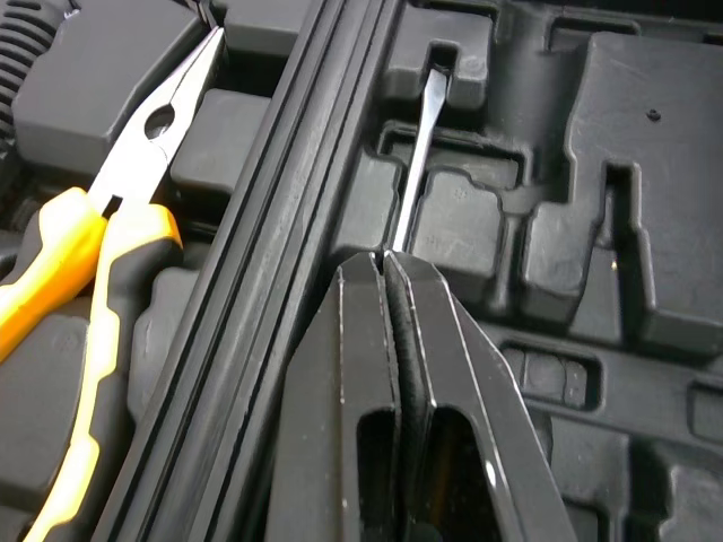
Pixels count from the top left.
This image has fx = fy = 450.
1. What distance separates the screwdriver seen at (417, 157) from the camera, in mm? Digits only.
116
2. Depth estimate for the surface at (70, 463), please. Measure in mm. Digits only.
86
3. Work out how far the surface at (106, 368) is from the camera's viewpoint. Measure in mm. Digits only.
94
